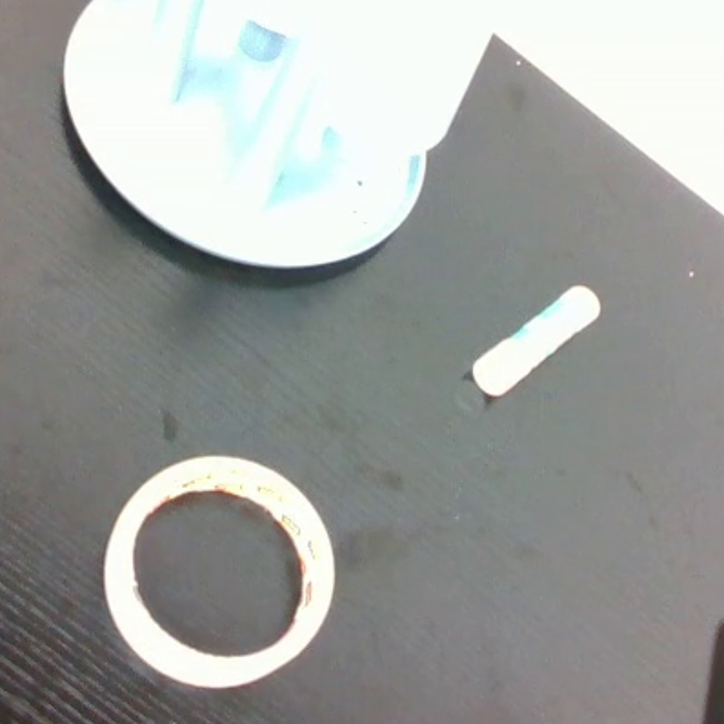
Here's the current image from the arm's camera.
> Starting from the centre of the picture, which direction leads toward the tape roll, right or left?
Left
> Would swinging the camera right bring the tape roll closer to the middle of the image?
No
